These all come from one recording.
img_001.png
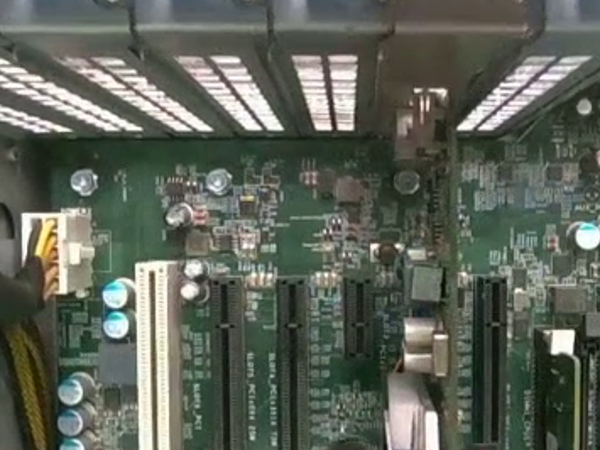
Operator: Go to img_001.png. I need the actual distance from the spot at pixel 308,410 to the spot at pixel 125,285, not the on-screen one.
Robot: Around 68 millimeters
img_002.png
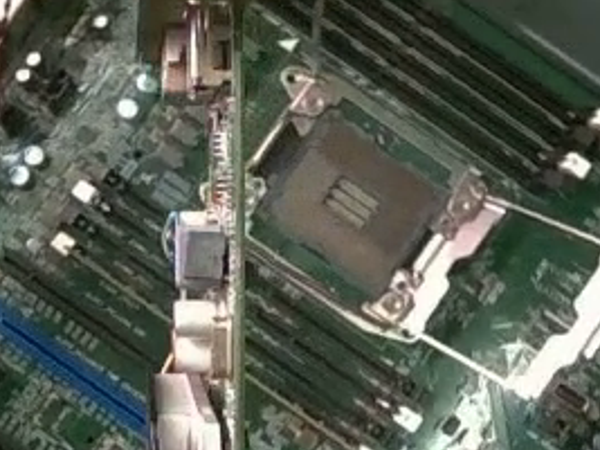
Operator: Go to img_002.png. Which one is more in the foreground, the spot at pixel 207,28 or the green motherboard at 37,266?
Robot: The spot at pixel 207,28
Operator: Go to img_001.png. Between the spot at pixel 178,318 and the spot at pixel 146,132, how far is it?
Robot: Around 56 millimeters
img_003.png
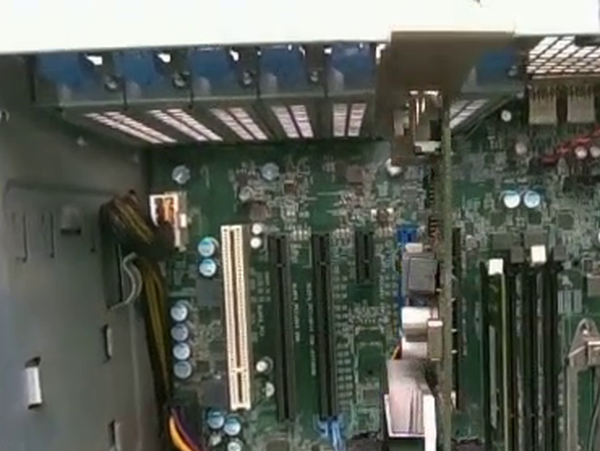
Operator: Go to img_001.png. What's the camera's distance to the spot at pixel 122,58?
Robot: Around 119 millimeters
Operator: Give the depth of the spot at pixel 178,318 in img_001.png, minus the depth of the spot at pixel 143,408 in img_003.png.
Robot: -84 millimeters
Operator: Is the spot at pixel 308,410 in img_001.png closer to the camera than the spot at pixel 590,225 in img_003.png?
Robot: Yes
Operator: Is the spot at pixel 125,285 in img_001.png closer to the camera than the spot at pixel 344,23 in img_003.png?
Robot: No
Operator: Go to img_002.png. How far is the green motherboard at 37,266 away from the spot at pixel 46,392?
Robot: Around 49 millimeters
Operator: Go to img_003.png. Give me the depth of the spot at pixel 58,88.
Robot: Around 202 millimeters
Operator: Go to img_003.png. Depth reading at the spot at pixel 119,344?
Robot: Around 268 millimeters
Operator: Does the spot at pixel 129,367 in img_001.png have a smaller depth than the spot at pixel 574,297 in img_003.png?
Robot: Yes
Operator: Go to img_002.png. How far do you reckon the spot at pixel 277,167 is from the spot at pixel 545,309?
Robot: Around 118 millimeters
